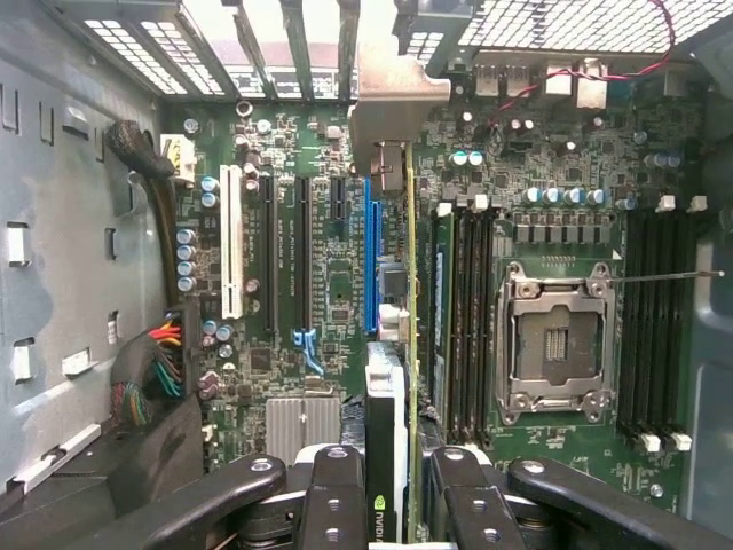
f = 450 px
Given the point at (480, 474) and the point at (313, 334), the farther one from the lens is the point at (313, 334).
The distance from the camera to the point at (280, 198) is 265mm.
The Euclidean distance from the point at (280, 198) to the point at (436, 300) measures 110mm.
